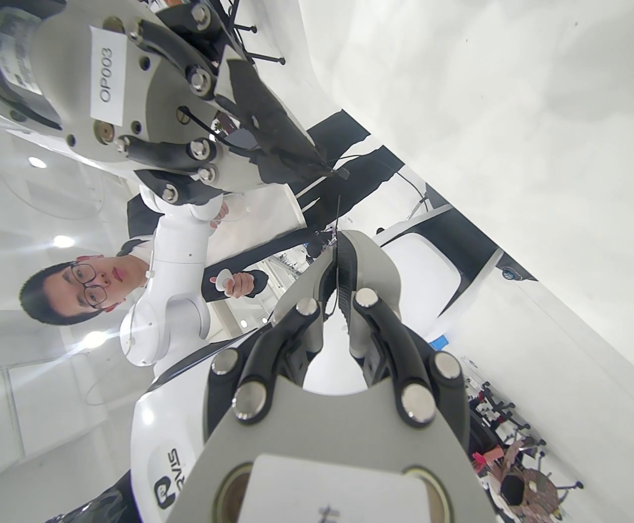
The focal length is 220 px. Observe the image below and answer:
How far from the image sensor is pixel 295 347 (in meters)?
0.077

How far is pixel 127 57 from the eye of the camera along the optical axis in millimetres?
89

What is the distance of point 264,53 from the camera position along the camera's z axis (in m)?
2.411

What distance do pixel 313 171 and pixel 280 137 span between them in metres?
0.017

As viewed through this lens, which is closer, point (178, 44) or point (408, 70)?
point (178, 44)

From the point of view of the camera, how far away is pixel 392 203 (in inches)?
82.25

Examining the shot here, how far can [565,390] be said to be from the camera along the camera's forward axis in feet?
5.810

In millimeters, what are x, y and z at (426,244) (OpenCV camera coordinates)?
(178, 0, 434)

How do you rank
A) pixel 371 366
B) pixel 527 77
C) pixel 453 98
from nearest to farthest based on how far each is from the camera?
pixel 371 366 < pixel 527 77 < pixel 453 98

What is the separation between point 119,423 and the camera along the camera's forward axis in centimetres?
377.4

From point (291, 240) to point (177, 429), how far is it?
0.549 metres

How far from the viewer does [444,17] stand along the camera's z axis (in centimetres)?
19.6

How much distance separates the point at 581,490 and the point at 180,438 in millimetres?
4716

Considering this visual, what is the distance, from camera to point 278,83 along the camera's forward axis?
2.647 meters

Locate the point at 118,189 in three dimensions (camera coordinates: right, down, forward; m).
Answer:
(-4.734, -1.199, 4.799)

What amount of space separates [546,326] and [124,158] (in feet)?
7.137

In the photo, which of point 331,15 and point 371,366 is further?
point 331,15

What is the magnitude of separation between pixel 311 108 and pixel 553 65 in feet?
8.590

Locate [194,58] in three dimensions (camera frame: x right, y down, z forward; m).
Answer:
(-0.054, -0.071, 0.084)

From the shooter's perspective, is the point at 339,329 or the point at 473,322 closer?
the point at 339,329

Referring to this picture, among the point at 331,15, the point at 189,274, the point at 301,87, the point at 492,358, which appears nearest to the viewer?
the point at 331,15

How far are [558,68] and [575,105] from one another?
0.096 ft

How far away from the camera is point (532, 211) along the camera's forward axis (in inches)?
9.48
